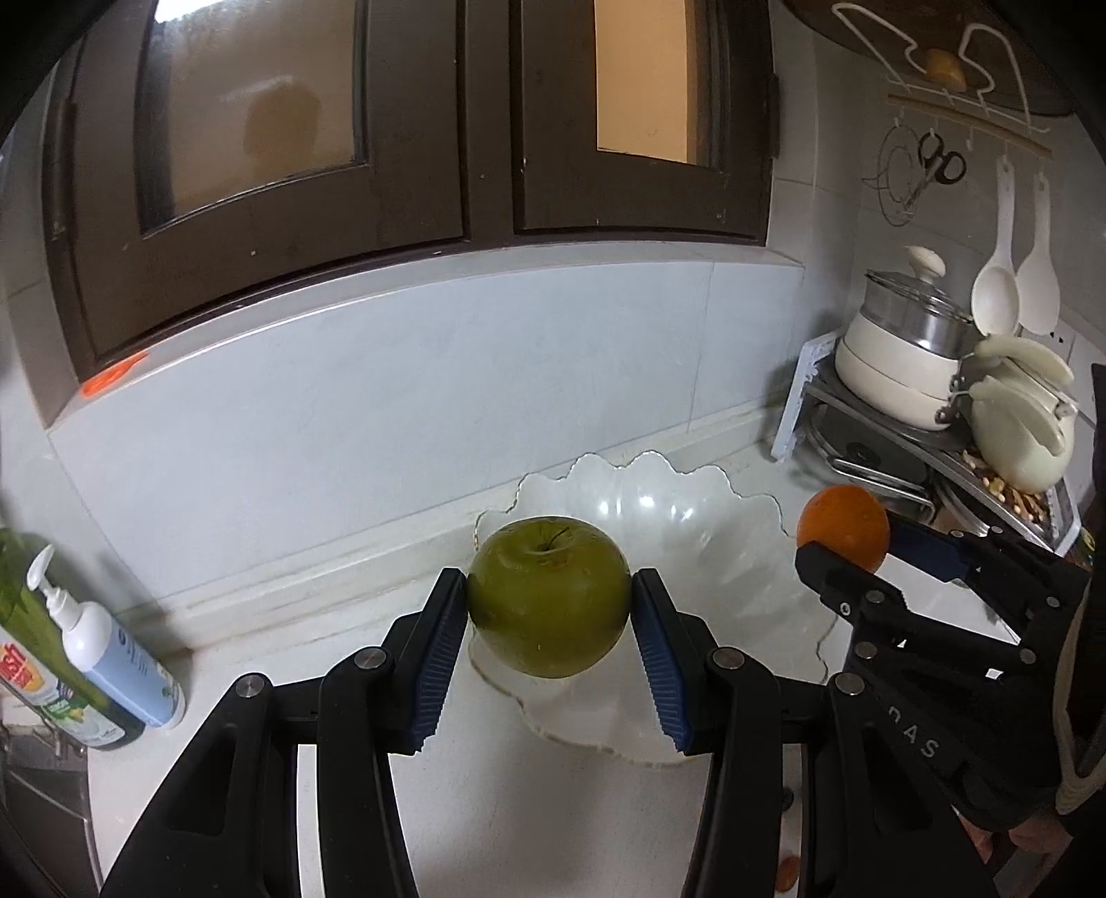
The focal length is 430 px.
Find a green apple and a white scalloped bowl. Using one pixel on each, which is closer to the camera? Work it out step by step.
Green apple: pixel (547, 581), depth: about 10.1 cm
White scalloped bowl: pixel (719, 547), depth: about 36.2 cm
Depths: 10.1 < 36.2
Answer: green apple
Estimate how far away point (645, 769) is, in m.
0.232
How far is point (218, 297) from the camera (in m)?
0.230
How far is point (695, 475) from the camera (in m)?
0.388
